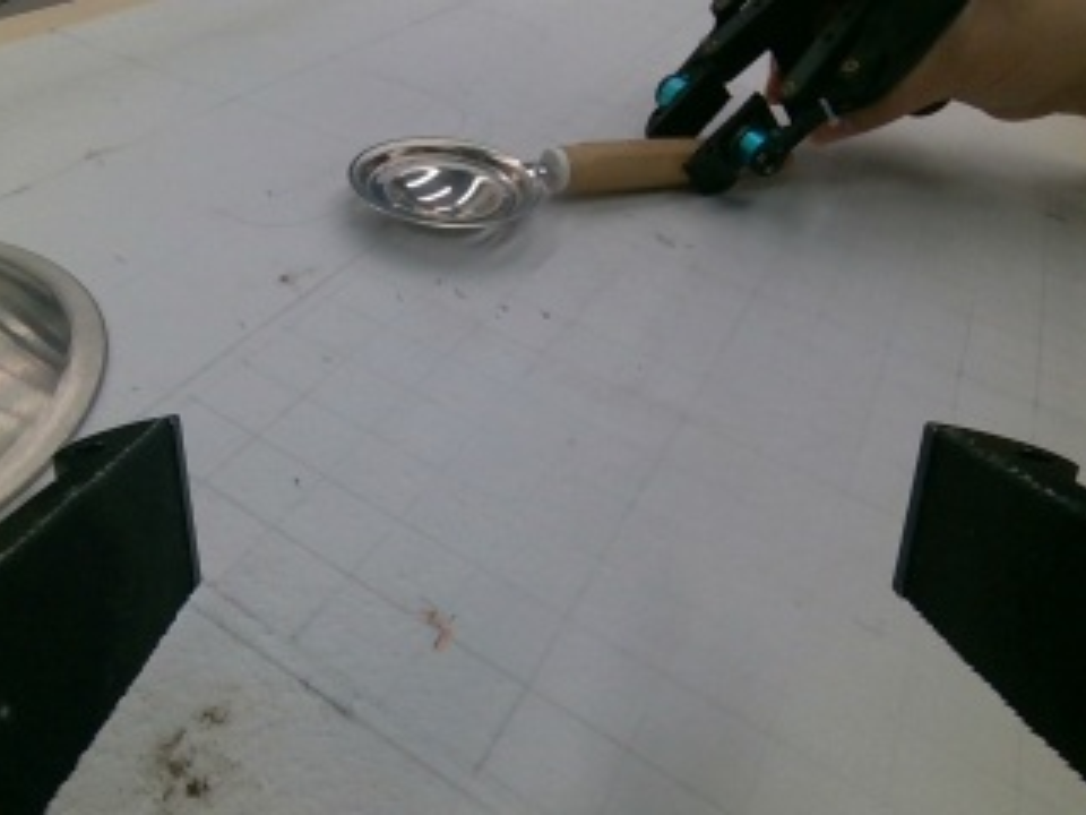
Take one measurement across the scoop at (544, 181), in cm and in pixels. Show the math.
Actual size ≈ 14.4 cm
Opposite edges: (351, 181), (687, 181)
Size in pixels = 687 − 351 = 336 px
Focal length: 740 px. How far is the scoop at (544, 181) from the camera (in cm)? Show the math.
Depth = focal length × actual size / size in pixels = 740 × 14.4 / 336 = 31.7 cm
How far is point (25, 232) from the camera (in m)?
0.26
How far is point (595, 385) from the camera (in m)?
0.23
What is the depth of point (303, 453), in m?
0.20
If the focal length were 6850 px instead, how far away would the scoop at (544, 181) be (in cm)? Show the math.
Depth = focal length × actual size / size in pixels = 6850 × 14.4 / 336 = 293.6 cm
